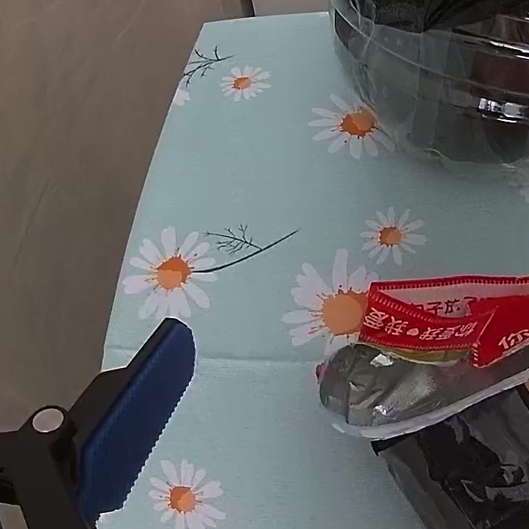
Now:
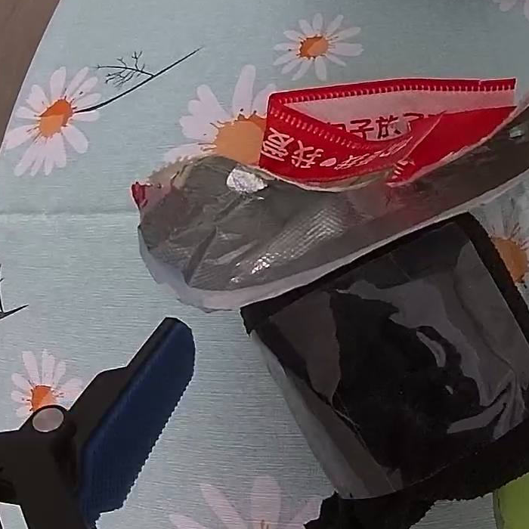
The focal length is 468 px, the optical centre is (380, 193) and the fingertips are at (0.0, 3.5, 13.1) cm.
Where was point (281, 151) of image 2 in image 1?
[378, 323]
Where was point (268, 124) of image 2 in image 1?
[368, 303]
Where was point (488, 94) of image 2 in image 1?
[521, 286]
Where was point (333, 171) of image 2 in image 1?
[419, 340]
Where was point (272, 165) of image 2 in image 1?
[372, 332]
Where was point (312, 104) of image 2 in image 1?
[400, 291]
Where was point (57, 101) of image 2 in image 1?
[171, 258]
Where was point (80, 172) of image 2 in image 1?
[206, 324]
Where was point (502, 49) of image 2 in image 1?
[527, 241]
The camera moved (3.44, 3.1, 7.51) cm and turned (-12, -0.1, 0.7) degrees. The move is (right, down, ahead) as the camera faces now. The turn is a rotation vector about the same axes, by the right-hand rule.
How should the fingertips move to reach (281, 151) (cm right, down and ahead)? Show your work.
Match in image 1: (378, 323)
Lens distortion: small
With the camera's turn undone = (378, 323) rotated by (12, 0.1, -0.7) degrees = (380, 222)
Disparity in x = 380 - 281 = 99 px
Pixels from centre = 380 - 380 = 0 px
Depth = (focal length × move right - pixels from centre × move ahead) / disparity = (468 × 3.44 - 0 × 7.51) / 99 = (1609.92 - 0) / 99 = 1609.92 / 99 = 16.3 cm
Right of the camera = (x - centre x) × depth / focal length = (281 - 380) × 16.3 / 468 = -3.4 cm
Down from the camera = (y - centre y) × depth / focal length = (151 - 193) × 16.3 / 468 = -1.5 cm
Offset = (right, down, depth) - fingertips = (-3.4, -1.5, 16.3) - (0.0, 3.5, 13.1) = (-3.4, -5.0, 3.2) cm
Is that point where the fingertips would close? no
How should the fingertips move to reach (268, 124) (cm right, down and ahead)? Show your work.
Match in image 1: (368, 303)
Lens distortion: small
With the camera's turn undone = (368, 303) rotated by (12, 0.1, -0.7) degrees = (370, 203)
Disparity in x = 370 - 268 = 102 px
Pixels from centre = 370 - 380 = -10 px
Depth = (focal length × move right - pixels from centre × move ahead) / disparity = (468 × 3.44 - (-10) × 7.51) / 102 = (1609.92 - (-75.1)) / 102 = 1685.02 / 102 = 16.5 cm
Right of the camera = (x - centre x) × depth / focal length = (268 - 380) × 16.5 / 468 = -3.9 cm
Down from the camera = (y - centre y) × depth / focal length = (124 - 193) × 16.5 / 468 = -2.4 cm
Offset = (right, down, depth) - fingertips = (-3.9, -2.4, 16.5) - (0.0, 3.5, 13.1) = (-3.9, -5.9, 3.4) cm
Is that point where the fingertips would close? no
